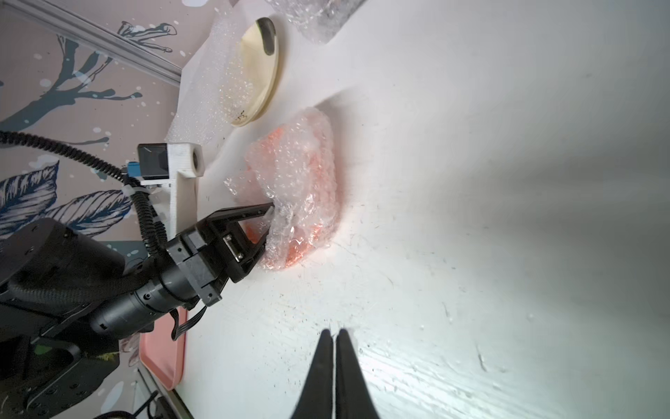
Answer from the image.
In order to align with the bubble wrap at pixel (289, 175), should the arm translate left or right?
Left.
In the robot's wrist image, does the tool tip move up or down to aim at the bubble wrap at pixel (289, 175)?
Up.
Moving forward 200mm along where it's aimed, does the hand stay short of the bubble wrap at pixel (289, 175)? Write 1 for yes and 0 for no.
0
